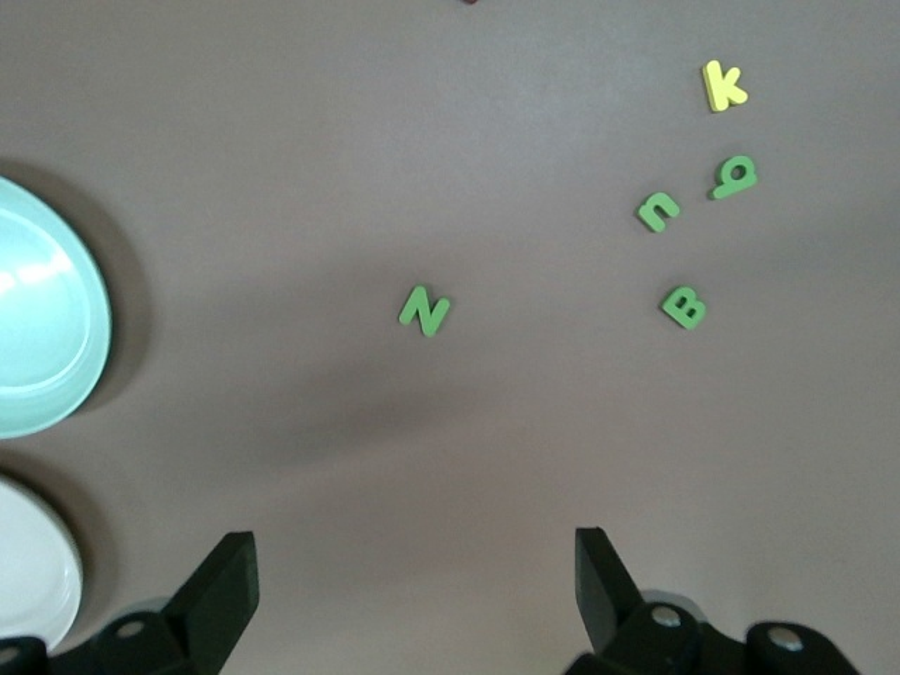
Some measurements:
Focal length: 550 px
Camera's-eye view: which sideways move, left or right, would carry the gripper clear of the smaller green letter located at (738, 169)? Format: JSON
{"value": "left"}
Would taping a card over the left half of the image leave the smaller green letter located at (738, 169) mostly uncovered? Format: JSON
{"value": "yes"}
